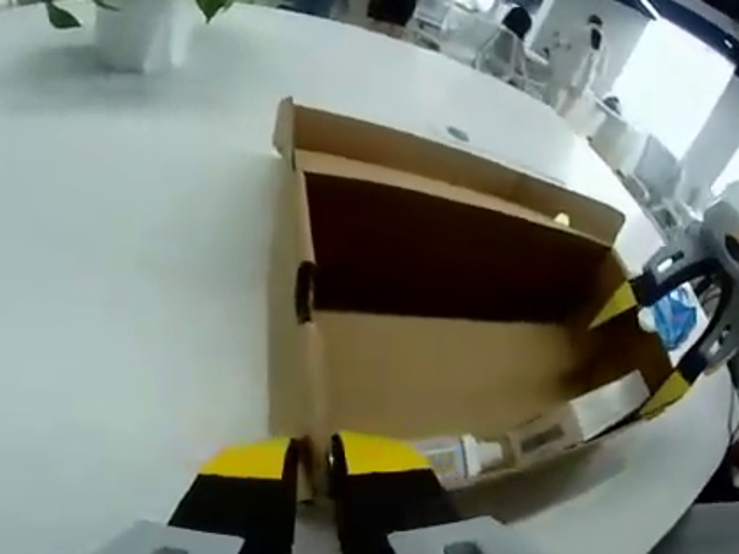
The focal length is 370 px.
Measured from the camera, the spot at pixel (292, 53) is 55.4 cm away.
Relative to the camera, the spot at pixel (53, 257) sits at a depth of 18.4 cm.
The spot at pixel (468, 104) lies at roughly 69.2 cm from the camera.
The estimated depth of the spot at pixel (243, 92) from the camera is 40.4 cm.
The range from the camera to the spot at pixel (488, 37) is 224.1 cm.
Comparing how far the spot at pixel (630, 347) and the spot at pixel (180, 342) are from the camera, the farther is the spot at pixel (630, 347).
